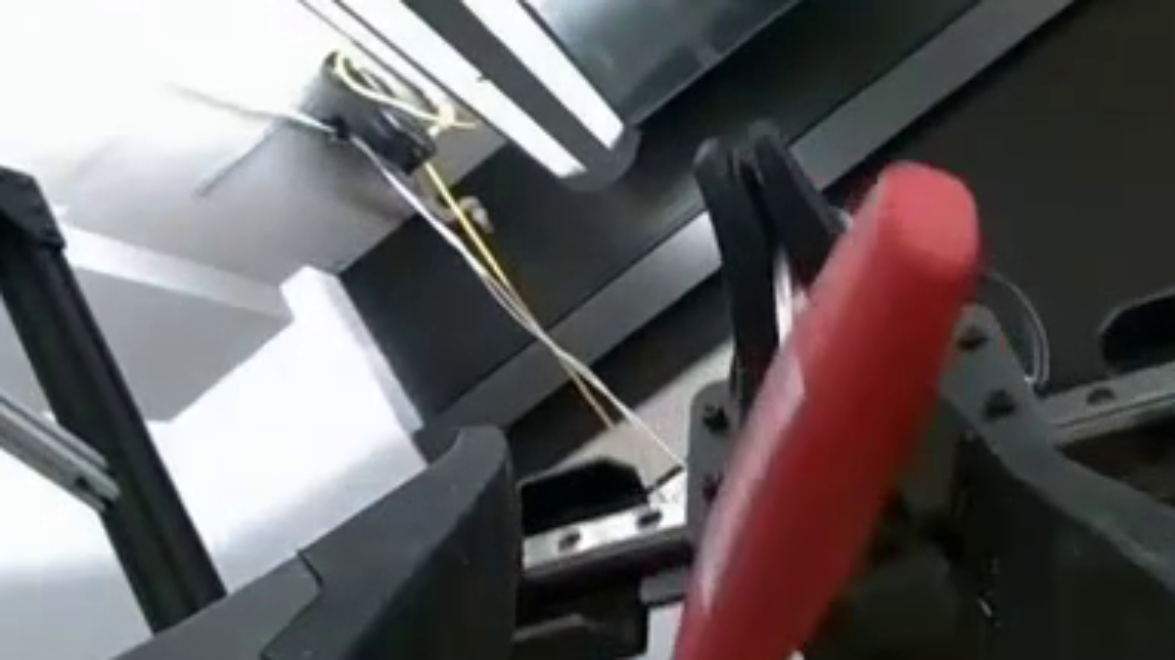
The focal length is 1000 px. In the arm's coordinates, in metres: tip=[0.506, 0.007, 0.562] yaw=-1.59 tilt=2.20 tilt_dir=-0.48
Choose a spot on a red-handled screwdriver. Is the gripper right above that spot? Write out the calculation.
Red-handled screwdriver: pixel (832, 434)
Where the gripper would land: (753, 478)
Gap right in the picture: about 0.009 m
Gap up in the picture: about -0.005 m, after correcting for the viewing angle (in raw pixels, the point is above the landing spot)
Picture right, in the arm's axes = (cos(yaw), sin(yaw)) = (cos(-1.59), sin(-1.59)) = (-0.019, -1.000)
Picture up, in the arm's axes = (-sin(yaw), cos(yaw)) = (1.000, -0.019)
Move = gap right * picture right + gap up * picture up = 0.009 * (-0.019, -1.000) + (-0.005) * (1.000, -0.019) = (-0.005, -0.009) m
Goal = tip + move = (0.506, 0.007) + (-0.005, -0.009) = (0.501, -0.002) m
Length of the move = sqrt((-0.005)^2 + (-0.009)^2) = 0.010 m
Lined up (within 0.02 m)? 0.010 < 0.02, so yes
